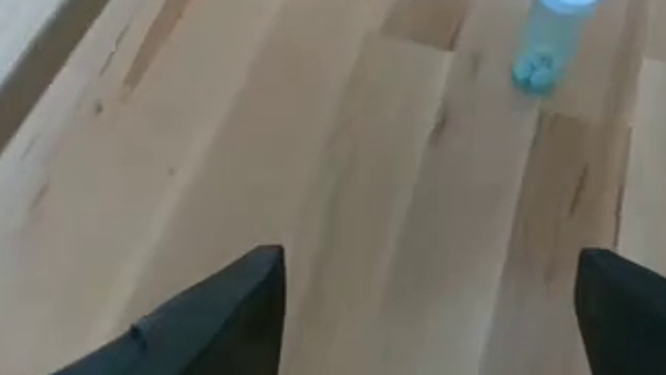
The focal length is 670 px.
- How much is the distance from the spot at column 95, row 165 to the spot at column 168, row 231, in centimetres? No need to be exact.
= 5
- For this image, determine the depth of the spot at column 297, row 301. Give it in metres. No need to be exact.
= 0.26
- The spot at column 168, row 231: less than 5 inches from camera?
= Nope.
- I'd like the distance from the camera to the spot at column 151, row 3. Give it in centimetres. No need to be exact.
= 33
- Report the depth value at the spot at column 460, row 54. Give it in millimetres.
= 317
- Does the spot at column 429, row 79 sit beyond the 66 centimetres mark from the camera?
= Nope.
